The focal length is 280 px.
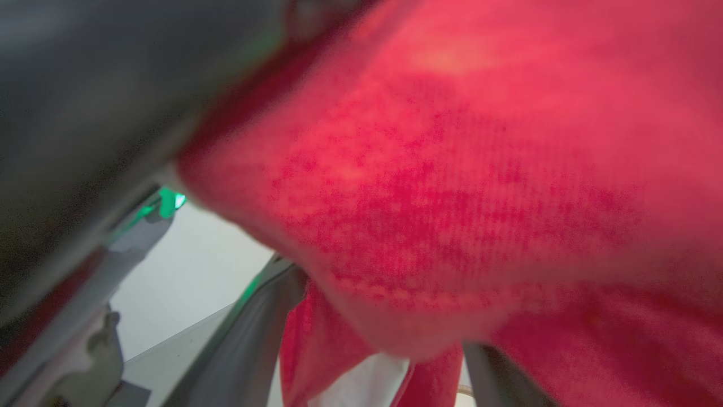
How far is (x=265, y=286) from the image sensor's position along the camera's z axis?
0.256 feet
